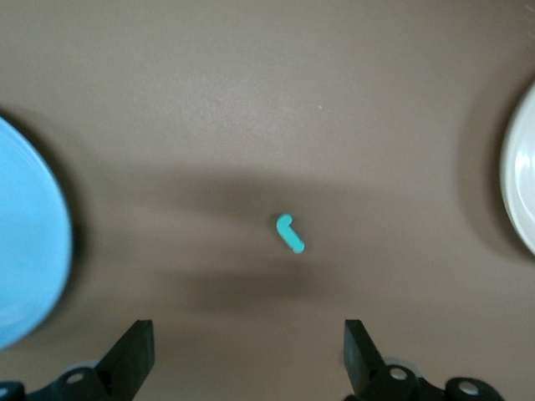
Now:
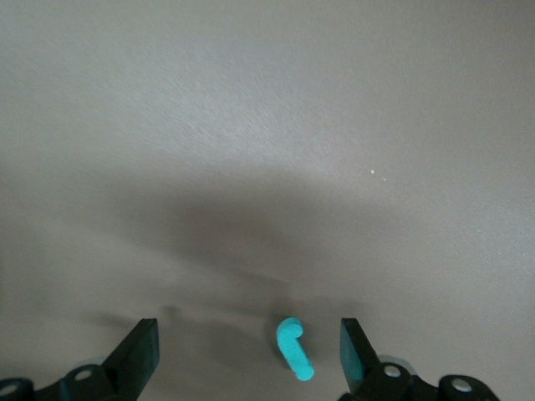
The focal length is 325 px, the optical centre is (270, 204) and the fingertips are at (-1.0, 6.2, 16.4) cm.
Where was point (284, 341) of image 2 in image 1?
[282, 228]
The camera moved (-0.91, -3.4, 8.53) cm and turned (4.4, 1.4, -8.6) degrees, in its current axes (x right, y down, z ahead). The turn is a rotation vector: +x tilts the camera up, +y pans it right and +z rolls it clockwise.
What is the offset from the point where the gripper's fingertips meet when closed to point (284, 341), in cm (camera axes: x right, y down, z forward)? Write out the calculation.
Match in image 1: (282, 228)
Lens distortion: small
Without the rotation = (282, 228) rotated by (-4.4, -1.4, 8.6) degrees = (269, 254)
Shift in y = 254 − 341 = -87 px
Pixels from centre = 254 − 204 = 50 px
Depth = (focal length × move down − pixels from centre × move ahead) / shift = (325 × (-3.4) − 50 × 8.53) / (-87) = (-1105 − 426.5) / (-87) = -1531.5 / (-87) = 17.6 cm
Right of the camera = (x − centre x) × depth / focal length = (284 − 270) × 17.6 / 325 = 0.8 cm
Down from the camera = (y − centre y) × depth / focal length = (341 − 204) × 17.6 / 325 = 7.4 cm
From the fingertips = (right, down, depth) − fingertips = (0.8, 7.4, 17.6) − (-1.0, 6.2, 16.4) = (1.8, 1.2, 1.2) cm
Between the fingers? maybe
